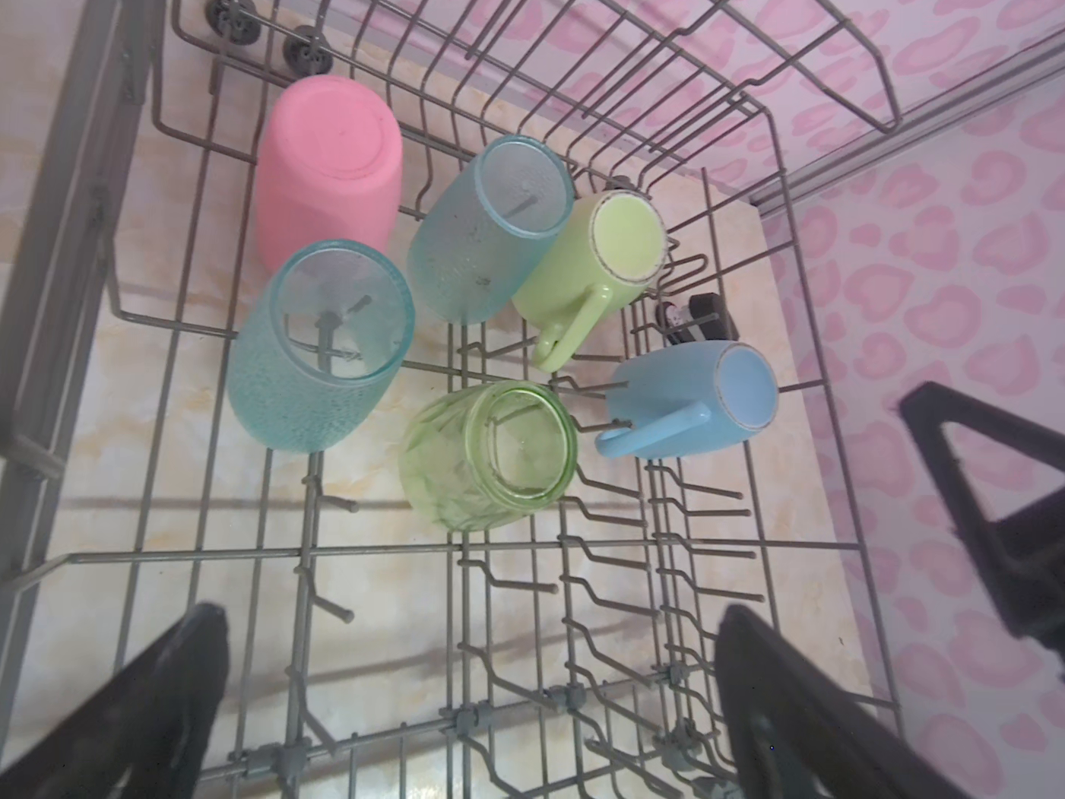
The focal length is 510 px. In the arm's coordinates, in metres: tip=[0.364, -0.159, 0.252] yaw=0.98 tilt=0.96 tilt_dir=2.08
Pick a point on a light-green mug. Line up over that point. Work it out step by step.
Light-green mug: at (593, 265)
Spot straight below the gripper: (224, 578)
Error right in the image ≈ 0.161 m
Error up in the image ≈ 0.164 m
Image right, in the arm's axes = (cos(yaw), sin(yaw)) = (cos(0.98), sin(0.98)) = (0.557, 0.830)
Image up, in the arm's axes = (-sin(yaw), cos(yaw)) = (-0.830, 0.557)
Move = error right * image right + error up * image up = 0.161 * (0.557, 0.830) + 0.164 * (-0.830, 0.557) = (-0.046, 0.225) m
Goal = tip + move = (0.364, -0.159) + (-0.046, 0.225) = (0.318, 0.066) m
Distance to move = sqrt((-0.046)^2 + 0.225^2) = 0.230 m
Lined up before moving (within 0.02 m)? 0.230 >= 0.02, so no
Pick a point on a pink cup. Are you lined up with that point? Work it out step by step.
Pink cup: at (327, 172)
Spot straight below the gripper: (224, 578)
Error right in the image ≈ -0.005 m (measured parallel to the ground, though from here the point appears right of the landing spot)
Error up in the image ≈ 0.158 m
Image right, in the arm's axes = (cos(yaw), sin(yaw)) = (cos(0.98), sin(0.98)) = (0.557, 0.830)
Image up, in the arm's axes = (-sin(yaw), cos(yaw)) = (-0.830, 0.557)
Move = error right * image right + error up * image up = -0.005 * (0.557, 0.830) + 0.158 * (-0.830, 0.557) = (-0.134, 0.084) m
Goal = tip + move = (0.364, -0.159) + (-0.134, 0.084) = (0.230, -0.075) m
Distance to move = sqrt((-0.134)^2 + 0.084^2) = 0.158 m
Lined up (within 0.02 m)? 0.158 >= 0.02, so no
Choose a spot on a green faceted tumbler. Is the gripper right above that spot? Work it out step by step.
Green faceted tumbler: at (480, 456)
Spot straight below the gripper: (224, 578)
Error right in the image ≈ 0.087 m
Error up in the image ≈ 0.053 m
Image right, in the arm's axes = (cos(yaw), sin(yaw)) = (cos(0.98), sin(0.98)) = (0.557, 0.830)
Image up, in the arm's axes = (-sin(yaw), cos(yaw)) = (-0.830, 0.557)
Move = error right * image right + error up * image up = 0.087 * (0.557, 0.830) + 0.053 * (-0.830, 0.557) = (0.004, 0.102) m
Goal = tip + move = (0.364, -0.159) + (0.004, 0.102) = (0.368, -0.057) m
Distance to move = sqrt(0.004^2 + 0.102^2) = 0.102 m
Lined up (within 0.02 m)? 0.102 >= 0.02, so no
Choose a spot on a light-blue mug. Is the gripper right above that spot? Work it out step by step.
Light-blue mug: at (695, 401)
Spot straight below the gripper: (224, 578)
Error right in the image ≈ 0.258 m
Error up in the image ≈ 0.098 m
Image right, in the arm's axes = (cos(yaw), sin(yaw)) = (cos(0.98), sin(0.98)) = (0.557, 0.830)
Image up, in the arm's axes = (-sin(yaw), cos(yaw)) = (-0.830, 0.557)
Move = error right * image right + error up * image up = 0.258 * (0.557, 0.830) + 0.098 * (-0.830, 0.557) = (0.062, 0.269) m
Goal = tip + move = (0.364, -0.159) + (0.062, 0.269) = (0.426, 0.110) m
Distance to move = sqrt(0.062^2 + 0.269^2) = 0.276 m
Lined up (within 0.02 m)? 0.276 >= 0.02, so no
